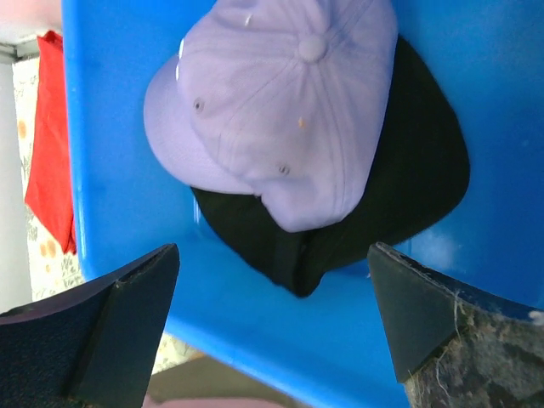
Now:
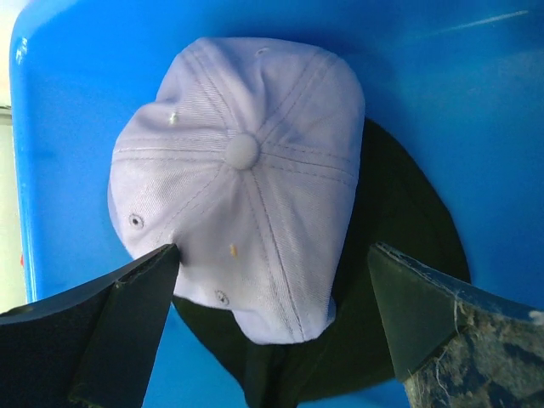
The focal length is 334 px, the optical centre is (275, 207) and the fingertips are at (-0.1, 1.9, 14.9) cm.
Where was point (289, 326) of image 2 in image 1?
[335, 194]
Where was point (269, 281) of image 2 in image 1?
[328, 149]
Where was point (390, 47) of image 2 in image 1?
out of view
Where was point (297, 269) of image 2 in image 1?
[350, 139]
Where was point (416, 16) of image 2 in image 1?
out of view
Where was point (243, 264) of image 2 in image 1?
[308, 134]
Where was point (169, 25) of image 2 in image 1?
out of view
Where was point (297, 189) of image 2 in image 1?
[351, 81]
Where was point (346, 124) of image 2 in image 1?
[387, 38]
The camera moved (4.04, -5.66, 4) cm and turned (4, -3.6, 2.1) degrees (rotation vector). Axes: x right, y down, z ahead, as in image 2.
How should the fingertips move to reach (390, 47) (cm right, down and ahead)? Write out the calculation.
Match in image 1: out of view, so can't triangulate
Estimated depth ≈ 19.5 cm
Right of the camera ≈ 6.8 cm
Down from the camera ≈ -9.5 cm
Offset = (right, down, depth) - fingertips = (6.8, -9.5, 19.5) - (-0.1, 1.9, 14.9) = (6.9, -11.4, 4.6) cm
Between the fingers? no
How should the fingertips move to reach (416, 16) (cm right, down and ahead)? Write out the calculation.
Match in image 1: out of view, so can't triangulate
Estimated depth ≈ 17.9 cm
Right of the camera ≈ 7.7 cm
Down from the camera ≈ -10.4 cm
Offset = (right, down, depth) - fingertips = (7.7, -10.4, 17.9) - (-0.1, 1.9, 14.9) = (7.8, -12.3, 3.0) cm
Between the fingers? no
